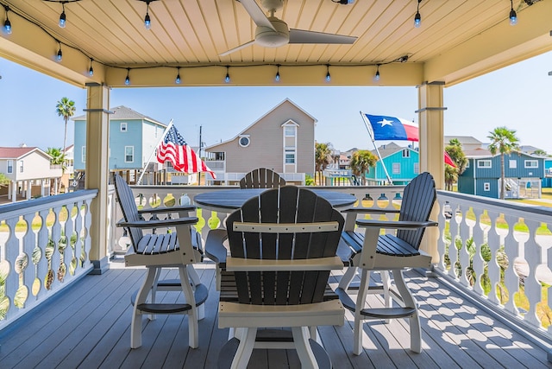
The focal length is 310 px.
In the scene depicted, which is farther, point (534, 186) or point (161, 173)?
point (161, 173)

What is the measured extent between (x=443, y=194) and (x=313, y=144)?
205 cm

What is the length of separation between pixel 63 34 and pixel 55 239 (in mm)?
1863

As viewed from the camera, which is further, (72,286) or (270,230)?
(72,286)

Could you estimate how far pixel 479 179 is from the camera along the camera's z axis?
3.31 metres

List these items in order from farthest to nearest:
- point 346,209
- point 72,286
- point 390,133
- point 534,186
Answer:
1. point 390,133
2. point 72,286
3. point 534,186
4. point 346,209

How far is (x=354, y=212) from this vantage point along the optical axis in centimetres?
252

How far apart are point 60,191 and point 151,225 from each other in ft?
6.26

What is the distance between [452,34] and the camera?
2.87m

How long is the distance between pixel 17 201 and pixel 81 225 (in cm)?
106

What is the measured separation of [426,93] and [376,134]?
3.26 ft

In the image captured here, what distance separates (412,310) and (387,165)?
9.55 ft

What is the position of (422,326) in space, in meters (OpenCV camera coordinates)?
(1.10, 1.07, 2.37)

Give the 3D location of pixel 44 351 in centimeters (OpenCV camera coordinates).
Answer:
(-148, 107, 202)

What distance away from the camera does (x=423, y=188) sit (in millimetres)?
2186

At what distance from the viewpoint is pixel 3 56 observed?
8.65 feet

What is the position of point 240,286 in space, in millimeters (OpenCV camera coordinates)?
(-154, 437, 1351)

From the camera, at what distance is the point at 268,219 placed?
1299 millimetres

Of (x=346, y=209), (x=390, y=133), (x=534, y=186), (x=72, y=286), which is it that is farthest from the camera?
(x=390, y=133)

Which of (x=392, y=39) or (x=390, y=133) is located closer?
(x=392, y=39)

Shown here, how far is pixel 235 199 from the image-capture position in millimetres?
2297

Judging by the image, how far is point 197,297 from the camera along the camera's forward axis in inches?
89.4

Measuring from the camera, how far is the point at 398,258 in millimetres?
1962
